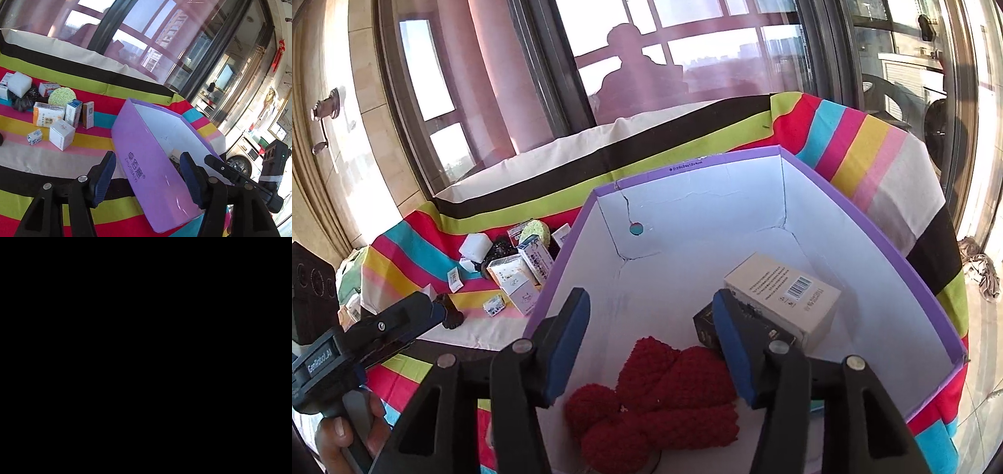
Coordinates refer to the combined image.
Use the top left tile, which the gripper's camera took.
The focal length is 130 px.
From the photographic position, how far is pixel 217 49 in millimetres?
576

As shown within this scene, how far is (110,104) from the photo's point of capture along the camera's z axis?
0.419 meters

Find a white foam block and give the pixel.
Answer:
(19, 84)

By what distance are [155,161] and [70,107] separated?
0.193 m

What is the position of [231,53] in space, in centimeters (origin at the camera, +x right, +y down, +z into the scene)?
(160.9, -124.5, 186.0)

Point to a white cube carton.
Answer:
(61, 135)

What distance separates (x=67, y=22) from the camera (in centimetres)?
29.4

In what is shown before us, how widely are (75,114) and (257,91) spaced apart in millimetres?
1816

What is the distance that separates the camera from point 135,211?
0.625 ft

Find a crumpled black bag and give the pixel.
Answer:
(24,100)

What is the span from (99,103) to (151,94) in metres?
0.201

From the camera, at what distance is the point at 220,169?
0.154m

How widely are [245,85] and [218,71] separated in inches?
63.84

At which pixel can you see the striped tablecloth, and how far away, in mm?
(44,164), 164 mm

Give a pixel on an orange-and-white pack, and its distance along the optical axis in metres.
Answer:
(47,116), 0.210 metres

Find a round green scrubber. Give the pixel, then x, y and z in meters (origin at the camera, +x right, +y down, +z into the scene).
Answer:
[62,96], at (-0.201, -0.052, 0.266)

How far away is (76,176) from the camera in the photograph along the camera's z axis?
18.9 cm

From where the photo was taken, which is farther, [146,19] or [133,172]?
[146,19]

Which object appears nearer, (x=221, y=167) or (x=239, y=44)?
(x=221, y=167)

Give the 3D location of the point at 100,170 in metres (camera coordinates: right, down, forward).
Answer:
(-0.032, 0.036, 0.083)

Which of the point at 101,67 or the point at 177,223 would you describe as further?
the point at 101,67

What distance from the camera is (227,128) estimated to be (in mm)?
1391

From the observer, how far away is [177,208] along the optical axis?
0.487 feet
